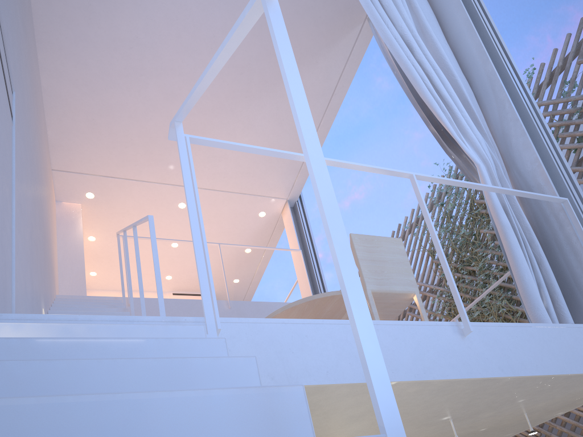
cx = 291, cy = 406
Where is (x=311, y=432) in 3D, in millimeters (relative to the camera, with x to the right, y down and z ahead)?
(18, 24, 440)

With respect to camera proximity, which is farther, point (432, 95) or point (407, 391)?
point (432, 95)

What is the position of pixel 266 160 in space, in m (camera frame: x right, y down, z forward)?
(-0.19, -1.82, 3.46)

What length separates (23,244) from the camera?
1.48 meters

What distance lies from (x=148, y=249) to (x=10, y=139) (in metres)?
2.80

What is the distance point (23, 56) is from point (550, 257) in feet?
7.05

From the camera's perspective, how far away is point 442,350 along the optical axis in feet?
3.85

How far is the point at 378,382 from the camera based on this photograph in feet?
1.19

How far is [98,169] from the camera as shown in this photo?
3.26 meters

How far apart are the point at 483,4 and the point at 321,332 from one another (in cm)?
210

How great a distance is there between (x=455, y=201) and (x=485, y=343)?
3.59m

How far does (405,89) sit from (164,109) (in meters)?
1.51

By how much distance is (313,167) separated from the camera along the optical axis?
43cm

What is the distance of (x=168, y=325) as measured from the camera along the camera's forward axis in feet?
2.66

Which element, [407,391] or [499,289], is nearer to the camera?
[407,391]

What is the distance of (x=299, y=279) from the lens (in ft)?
12.3

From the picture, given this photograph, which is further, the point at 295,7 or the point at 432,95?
the point at 295,7

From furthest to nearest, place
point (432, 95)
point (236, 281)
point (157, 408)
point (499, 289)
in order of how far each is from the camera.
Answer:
point (236, 281)
point (499, 289)
point (432, 95)
point (157, 408)

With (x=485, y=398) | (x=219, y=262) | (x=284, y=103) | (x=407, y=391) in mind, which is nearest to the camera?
(x=407, y=391)

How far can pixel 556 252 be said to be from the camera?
5.53ft

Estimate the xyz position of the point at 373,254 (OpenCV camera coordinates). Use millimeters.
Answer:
(253, -468, 1442)

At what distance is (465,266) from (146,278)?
296 centimetres

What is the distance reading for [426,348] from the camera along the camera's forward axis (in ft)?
3.80
